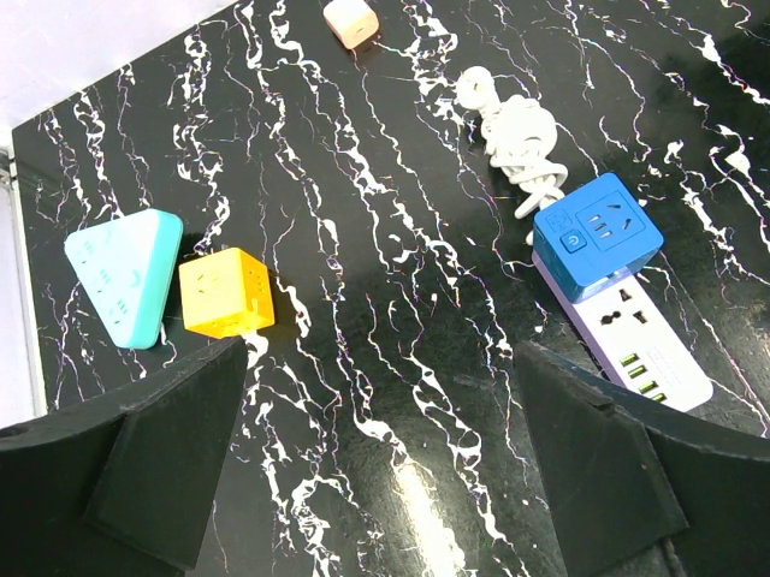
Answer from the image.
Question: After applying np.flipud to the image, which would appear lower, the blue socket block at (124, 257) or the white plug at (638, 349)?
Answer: the blue socket block

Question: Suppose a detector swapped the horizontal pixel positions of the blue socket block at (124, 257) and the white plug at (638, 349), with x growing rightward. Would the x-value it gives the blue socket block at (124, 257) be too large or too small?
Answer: too large

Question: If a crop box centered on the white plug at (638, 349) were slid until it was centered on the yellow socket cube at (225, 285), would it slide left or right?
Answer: left

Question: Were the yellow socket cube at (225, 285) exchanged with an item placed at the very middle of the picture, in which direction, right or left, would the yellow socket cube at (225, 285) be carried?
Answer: right

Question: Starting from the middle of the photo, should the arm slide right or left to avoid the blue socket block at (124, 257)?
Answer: right

